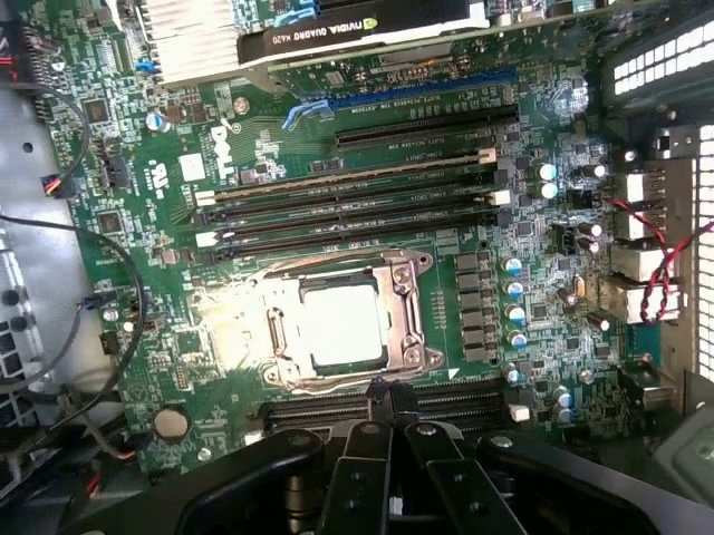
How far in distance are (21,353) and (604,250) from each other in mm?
348

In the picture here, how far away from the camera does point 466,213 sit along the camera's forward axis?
22.7cm

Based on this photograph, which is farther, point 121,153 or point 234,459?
point 121,153

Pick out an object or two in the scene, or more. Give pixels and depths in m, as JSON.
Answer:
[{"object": "cpu", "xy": [343, 327], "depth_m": 0.238}, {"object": "socket", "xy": [407, 312], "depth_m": 0.237}]

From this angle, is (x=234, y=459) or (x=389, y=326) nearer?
(x=234, y=459)

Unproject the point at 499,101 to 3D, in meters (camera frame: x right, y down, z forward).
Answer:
(0.071, -0.085, 0.216)

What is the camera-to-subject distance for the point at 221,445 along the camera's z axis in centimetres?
26.8

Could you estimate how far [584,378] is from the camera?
242 mm

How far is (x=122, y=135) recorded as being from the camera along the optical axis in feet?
0.761

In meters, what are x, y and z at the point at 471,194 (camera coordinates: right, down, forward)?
(0.059, -0.040, 0.225)

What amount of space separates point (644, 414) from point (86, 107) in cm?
33.7

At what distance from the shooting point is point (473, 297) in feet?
0.759

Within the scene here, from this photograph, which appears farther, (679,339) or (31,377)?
(31,377)

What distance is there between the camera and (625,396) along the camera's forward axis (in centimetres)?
24.3

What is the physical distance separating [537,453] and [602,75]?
19.3cm

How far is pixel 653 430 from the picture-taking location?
243mm

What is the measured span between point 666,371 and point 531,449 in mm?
175

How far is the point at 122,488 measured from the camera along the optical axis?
27.3 cm
